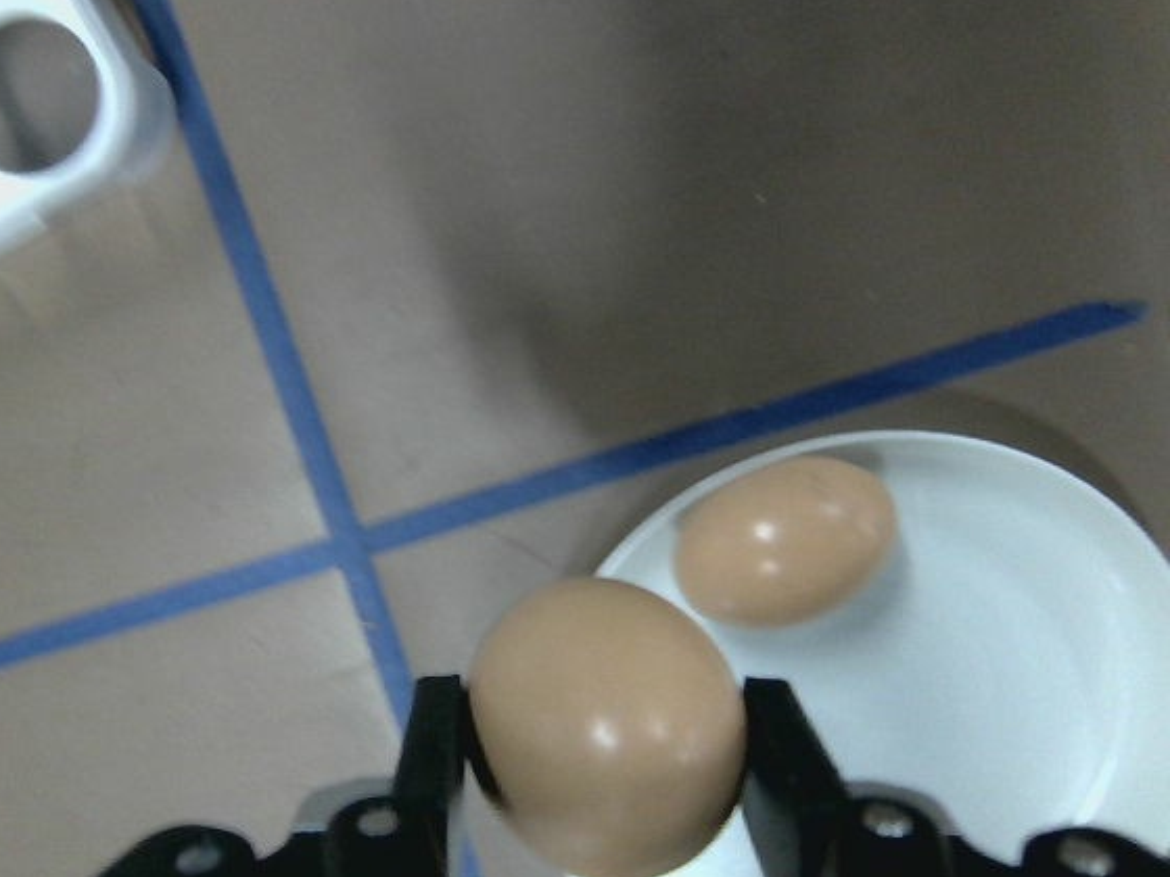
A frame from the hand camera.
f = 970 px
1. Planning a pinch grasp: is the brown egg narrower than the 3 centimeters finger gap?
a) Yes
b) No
b
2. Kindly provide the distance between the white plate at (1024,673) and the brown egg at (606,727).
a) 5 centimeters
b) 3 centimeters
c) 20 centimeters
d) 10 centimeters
c
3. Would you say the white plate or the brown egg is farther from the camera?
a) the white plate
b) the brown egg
a
